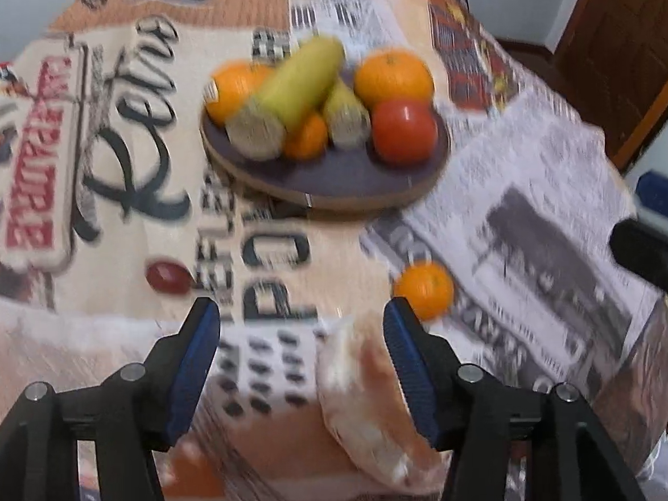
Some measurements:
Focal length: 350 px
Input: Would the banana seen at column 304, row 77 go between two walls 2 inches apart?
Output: yes
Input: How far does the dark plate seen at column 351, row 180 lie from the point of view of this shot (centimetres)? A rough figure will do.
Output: 23 centimetres
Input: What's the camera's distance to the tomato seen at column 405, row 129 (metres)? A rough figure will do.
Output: 0.22 metres
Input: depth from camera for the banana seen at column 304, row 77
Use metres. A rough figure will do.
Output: 0.20 metres
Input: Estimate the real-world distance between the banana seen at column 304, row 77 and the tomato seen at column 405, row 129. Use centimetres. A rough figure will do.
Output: 7 centimetres
